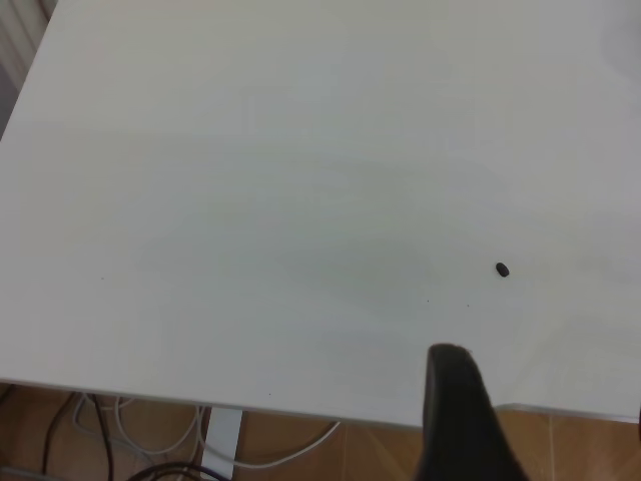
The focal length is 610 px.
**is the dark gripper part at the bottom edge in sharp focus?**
no, it looks soft and blurry compared with the tabletop.

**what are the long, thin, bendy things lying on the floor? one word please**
cables

**Estimate depth: the stray bean at column 501, row 270. (Unit: cm)**
50.8 cm.

**From this vantage point, how far off is the surface at column 326, row 69 in cm?**
59.3 cm.

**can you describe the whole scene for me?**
a plain white tabletop fills most of the view, empty except for one small dark bean-like thing towards the right. below its front edge there's a brown wooden-looking floor with some pale and dark cords on it. a blurry black gripper finger pokes in from the bottom.

